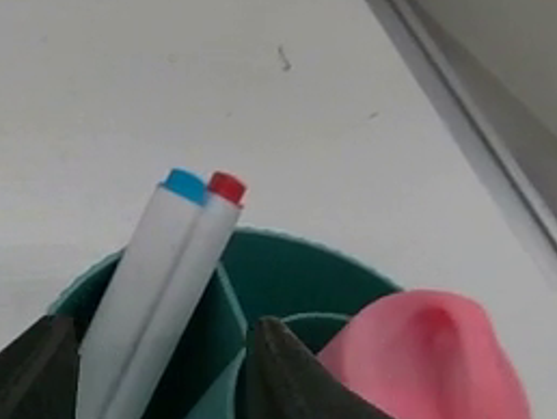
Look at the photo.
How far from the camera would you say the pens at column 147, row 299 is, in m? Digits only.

0.213

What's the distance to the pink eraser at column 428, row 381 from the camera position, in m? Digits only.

0.156

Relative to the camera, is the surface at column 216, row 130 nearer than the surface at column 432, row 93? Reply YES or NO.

YES

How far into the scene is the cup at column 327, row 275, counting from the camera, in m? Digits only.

0.259

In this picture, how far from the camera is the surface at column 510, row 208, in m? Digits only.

0.502

